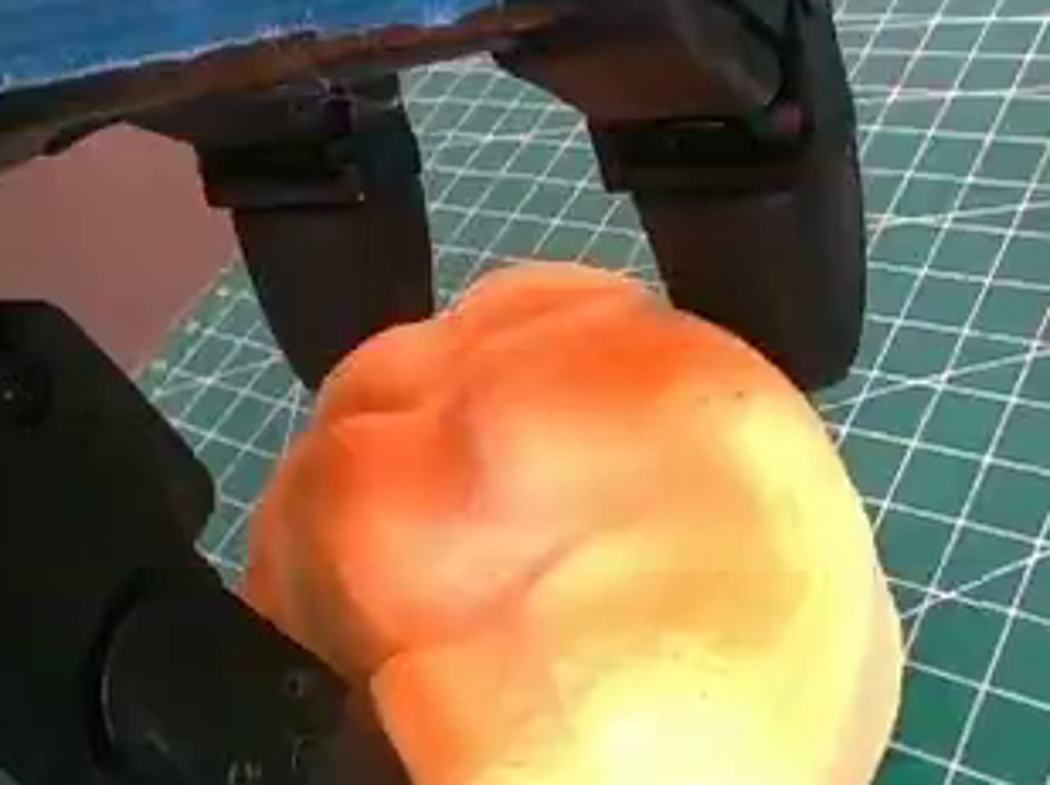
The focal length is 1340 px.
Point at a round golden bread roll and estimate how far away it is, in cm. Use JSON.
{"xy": [558, 521], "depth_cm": 11.9}
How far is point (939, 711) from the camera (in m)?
0.146
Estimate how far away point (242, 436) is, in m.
0.225
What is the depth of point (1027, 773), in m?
0.137
